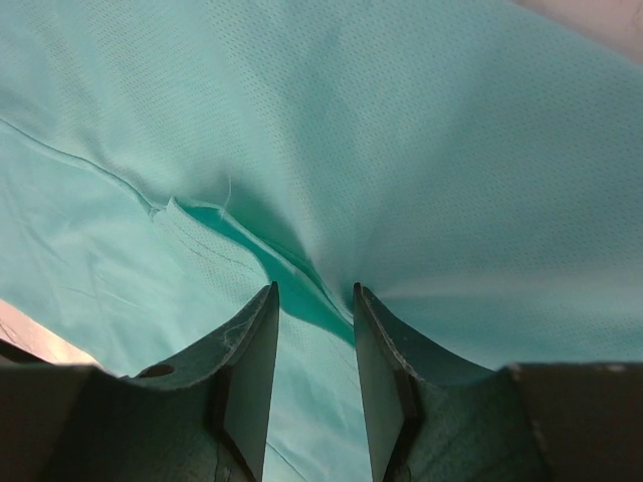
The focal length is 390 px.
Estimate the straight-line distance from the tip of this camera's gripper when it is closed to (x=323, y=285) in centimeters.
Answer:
2.1

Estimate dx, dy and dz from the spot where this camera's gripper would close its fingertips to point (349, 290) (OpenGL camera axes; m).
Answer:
(0.014, 0.000, -0.017)

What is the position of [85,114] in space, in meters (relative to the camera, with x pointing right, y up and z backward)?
(-0.108, 0.059, -0.179)

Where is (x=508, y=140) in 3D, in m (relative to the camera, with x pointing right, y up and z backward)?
(0.058, 0.031, -0.120)

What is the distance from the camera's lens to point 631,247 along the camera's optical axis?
0.12m

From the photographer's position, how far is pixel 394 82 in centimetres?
12.4

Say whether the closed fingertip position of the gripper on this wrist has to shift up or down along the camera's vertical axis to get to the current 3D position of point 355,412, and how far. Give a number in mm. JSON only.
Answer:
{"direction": "down", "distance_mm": 79}

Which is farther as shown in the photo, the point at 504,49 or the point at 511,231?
the point at 511,231

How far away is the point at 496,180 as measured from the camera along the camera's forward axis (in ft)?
0.42

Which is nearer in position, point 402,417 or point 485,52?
point 402,417

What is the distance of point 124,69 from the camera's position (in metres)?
0.16

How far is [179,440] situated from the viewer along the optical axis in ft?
0.18

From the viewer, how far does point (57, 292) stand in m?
0.28

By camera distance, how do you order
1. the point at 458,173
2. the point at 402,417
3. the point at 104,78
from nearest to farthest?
the point at 402,417 → the point at 458,173 → the point at 104,78

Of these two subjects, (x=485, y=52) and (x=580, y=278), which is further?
(x=580, y=278)

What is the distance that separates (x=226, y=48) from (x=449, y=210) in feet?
0.32

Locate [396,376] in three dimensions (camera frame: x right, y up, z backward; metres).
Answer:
(0.014, -0.024, -0.070)

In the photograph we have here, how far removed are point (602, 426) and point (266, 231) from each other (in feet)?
0.49

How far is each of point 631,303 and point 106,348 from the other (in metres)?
0.33

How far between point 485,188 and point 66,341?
0.34 m

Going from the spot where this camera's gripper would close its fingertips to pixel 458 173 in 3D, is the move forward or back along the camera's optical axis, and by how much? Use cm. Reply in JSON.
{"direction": "back", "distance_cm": 1.8}

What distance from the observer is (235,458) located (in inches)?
3.00

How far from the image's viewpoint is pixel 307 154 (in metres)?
0.15

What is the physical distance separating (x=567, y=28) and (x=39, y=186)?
0.25 m

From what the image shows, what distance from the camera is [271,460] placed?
0.30m

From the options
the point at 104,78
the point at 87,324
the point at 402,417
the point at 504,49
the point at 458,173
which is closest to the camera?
the point at 402,417

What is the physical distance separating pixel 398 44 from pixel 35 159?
0.654 ft
